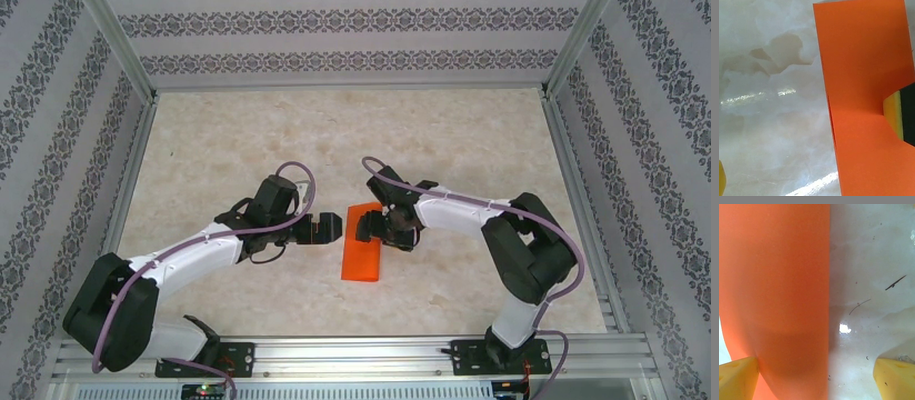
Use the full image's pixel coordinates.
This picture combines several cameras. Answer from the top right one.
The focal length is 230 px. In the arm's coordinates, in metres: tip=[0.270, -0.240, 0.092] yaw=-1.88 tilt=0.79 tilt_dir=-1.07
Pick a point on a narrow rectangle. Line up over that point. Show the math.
Narrow rectangle: at (870, 117)
Going straight down, the gripper lands at: (773, 146)
Gap right in the picture ≈ 0.083 m
Gap up in the picture ≈ 0.020 m
Picture right, in the arm's axes = (cos(yaw), sin(yaw)) = (cos(-1.88), sin(-1.88)) = (-0.304, -0.953)
Picture up, in the arm's axes = (-sin(yaw), cos(yaw)) = (0.953, -0.304)
Move = gap right × picture right + gap up × picture up = 0.083 × (-0.304, -0.953) + 0.020 × (0.953, -0.304) = (-0.006, -0.085) m
Target = tip + move = (0.270, -0.240) + (-0.006, -0.085) = (0.264, -0.325) m
Length of the move = √((-0.006)² + (-0.085)²) = 0.085 m
Lined up before moving (within 0.02 m)? 0.085 ≥ 0.02, so no
